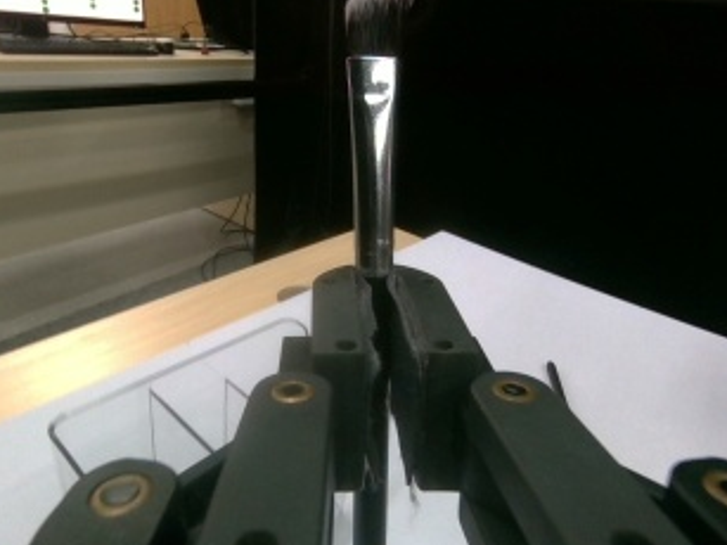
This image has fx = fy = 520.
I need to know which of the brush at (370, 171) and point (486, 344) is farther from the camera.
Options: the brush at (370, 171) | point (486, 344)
point (486, 344)

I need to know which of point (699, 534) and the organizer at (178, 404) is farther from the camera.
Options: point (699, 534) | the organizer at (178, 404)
the organizer at (178, 404)

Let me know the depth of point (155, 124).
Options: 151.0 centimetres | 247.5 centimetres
151.0 centimetres

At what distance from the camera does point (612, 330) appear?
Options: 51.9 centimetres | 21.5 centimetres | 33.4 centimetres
51.9 centimetres

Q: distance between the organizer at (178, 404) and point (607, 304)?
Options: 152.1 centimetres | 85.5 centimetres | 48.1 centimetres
48.1 centimetres

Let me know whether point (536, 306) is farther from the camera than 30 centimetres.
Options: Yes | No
Yes

